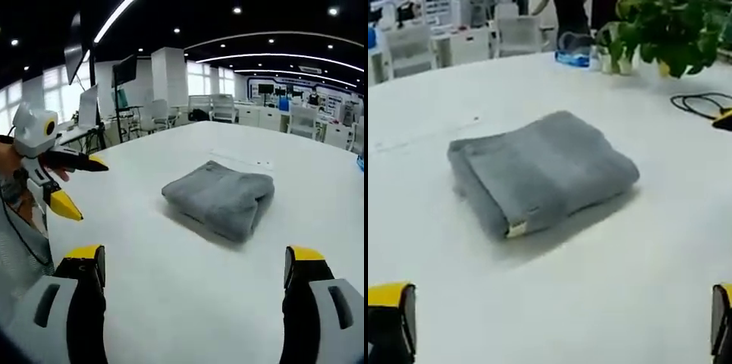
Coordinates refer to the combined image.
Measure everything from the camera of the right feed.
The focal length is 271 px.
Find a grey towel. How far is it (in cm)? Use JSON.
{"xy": [543, 171], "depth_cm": 28.9}
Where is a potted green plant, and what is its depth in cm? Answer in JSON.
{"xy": [671, 27], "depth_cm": 62.2}
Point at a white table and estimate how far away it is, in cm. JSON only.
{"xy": [559, 302], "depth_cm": 20.2}
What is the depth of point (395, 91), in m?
0.69
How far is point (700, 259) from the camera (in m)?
0.24
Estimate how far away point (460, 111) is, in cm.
53.6
